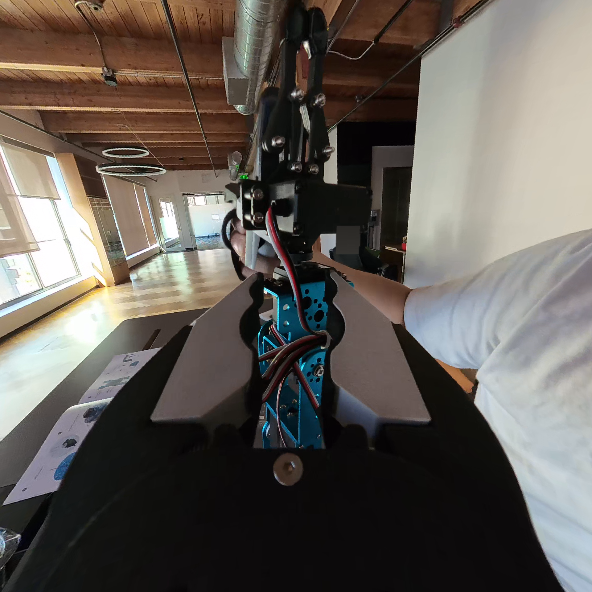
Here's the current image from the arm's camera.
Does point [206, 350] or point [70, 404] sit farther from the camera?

Point [70, 404].

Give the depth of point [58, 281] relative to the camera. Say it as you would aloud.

Four hundred eighty-six centimetres.

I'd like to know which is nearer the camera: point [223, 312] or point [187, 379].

Point [187, 379].

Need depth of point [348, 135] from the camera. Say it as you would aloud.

Five hundred centimetres.

